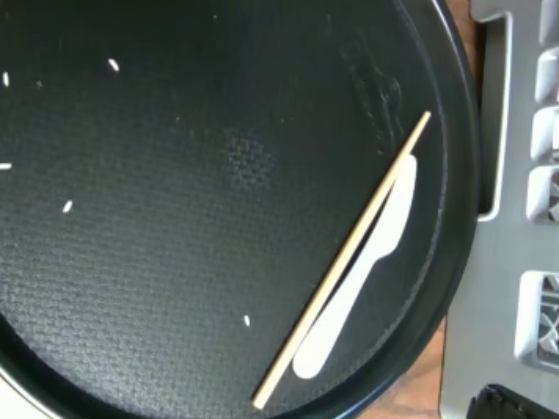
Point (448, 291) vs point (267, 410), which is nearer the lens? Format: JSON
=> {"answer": "point (267, 410)"}
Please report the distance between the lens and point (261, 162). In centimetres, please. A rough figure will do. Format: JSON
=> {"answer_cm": 32}
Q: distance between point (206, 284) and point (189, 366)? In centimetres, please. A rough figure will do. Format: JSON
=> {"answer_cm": 5}
